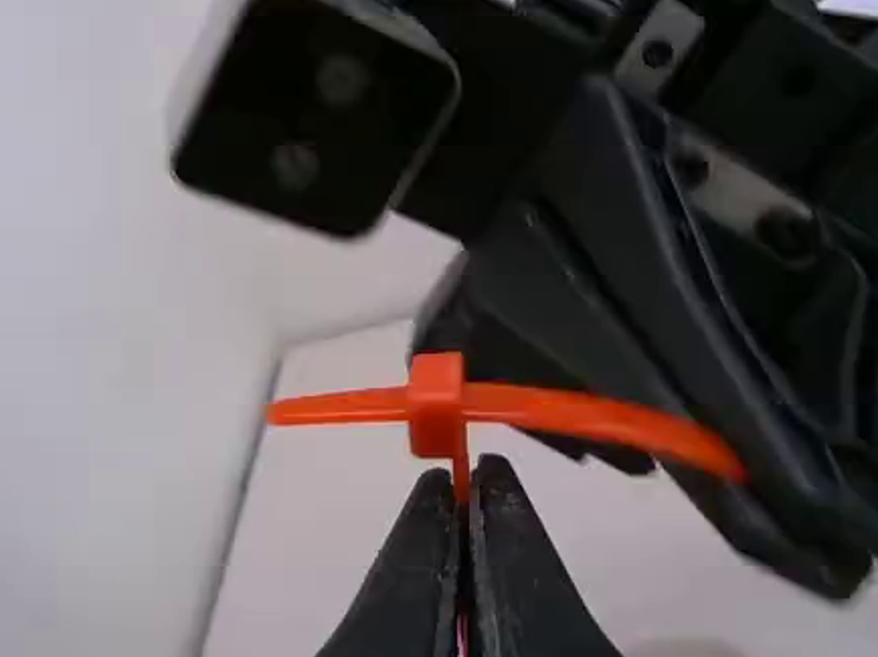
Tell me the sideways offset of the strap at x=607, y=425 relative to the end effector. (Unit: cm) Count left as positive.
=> -1.6
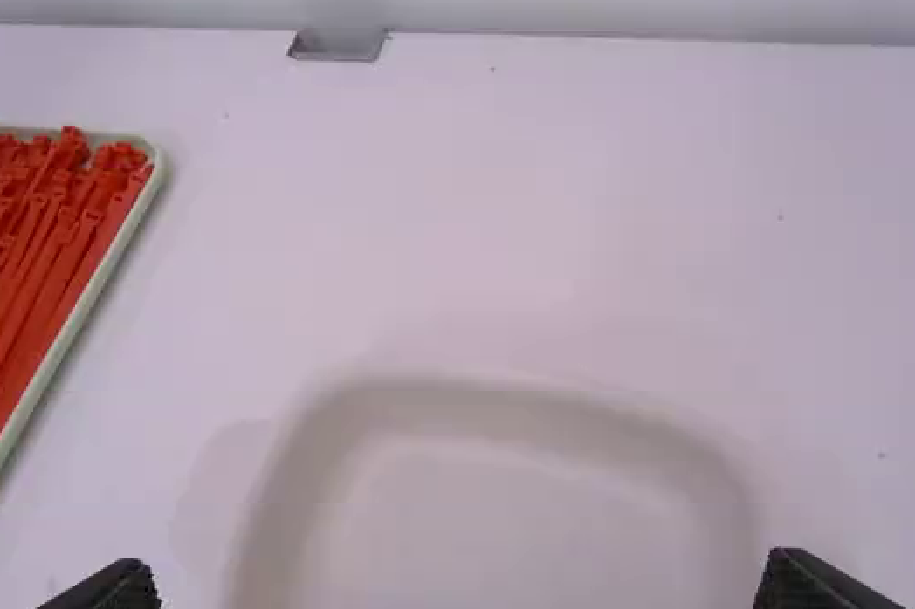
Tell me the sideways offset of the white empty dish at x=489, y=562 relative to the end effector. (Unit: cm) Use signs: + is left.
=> -1.3
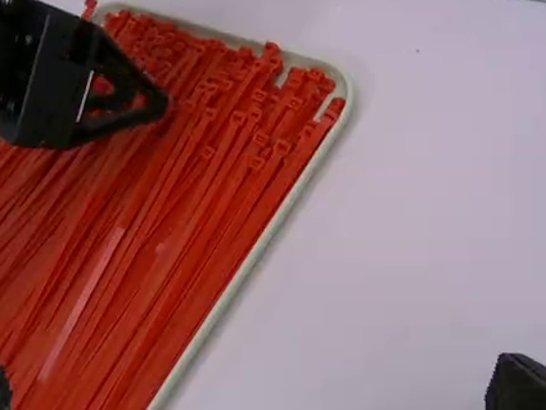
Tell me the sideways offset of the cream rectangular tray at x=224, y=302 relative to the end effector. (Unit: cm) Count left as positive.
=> +1.4
